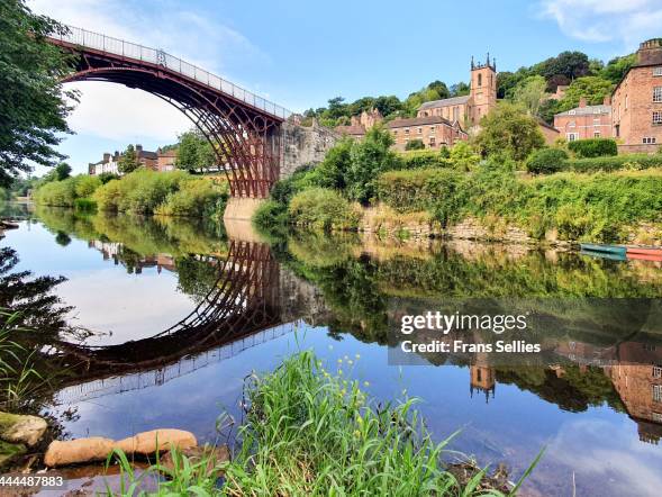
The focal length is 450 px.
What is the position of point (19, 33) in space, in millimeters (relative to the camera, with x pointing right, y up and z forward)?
(-5807, 4015, 8364)

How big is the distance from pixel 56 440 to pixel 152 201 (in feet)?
149

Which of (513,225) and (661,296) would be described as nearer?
(661,296)

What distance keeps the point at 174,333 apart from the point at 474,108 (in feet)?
227

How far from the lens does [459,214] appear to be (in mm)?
23420

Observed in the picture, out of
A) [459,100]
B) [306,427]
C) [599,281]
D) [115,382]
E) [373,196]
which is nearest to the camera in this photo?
[306,427]

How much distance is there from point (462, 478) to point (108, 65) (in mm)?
28389

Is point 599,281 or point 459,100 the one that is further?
point 459,100

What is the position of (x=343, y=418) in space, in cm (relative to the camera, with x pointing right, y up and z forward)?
(9, -130, 345)

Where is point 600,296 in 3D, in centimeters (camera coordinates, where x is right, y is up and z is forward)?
(560, -99, 945)

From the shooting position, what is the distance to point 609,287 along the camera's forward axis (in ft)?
33.9

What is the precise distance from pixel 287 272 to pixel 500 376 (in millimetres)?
8506

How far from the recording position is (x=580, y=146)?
86.0 feet

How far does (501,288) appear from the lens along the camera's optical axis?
10279mm

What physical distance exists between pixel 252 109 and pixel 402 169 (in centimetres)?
1404

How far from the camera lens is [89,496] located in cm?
280

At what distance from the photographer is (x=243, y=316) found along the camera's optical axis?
8.32 m

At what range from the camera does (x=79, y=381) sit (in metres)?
5.05

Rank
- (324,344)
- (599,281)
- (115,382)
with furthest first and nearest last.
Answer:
(599,281)
(324,344)
(115,382)

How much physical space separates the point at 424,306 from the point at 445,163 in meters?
21.0

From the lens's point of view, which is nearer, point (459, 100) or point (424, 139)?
point (424, 139)

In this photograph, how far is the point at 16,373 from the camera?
4.98 meters

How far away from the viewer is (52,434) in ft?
12.4
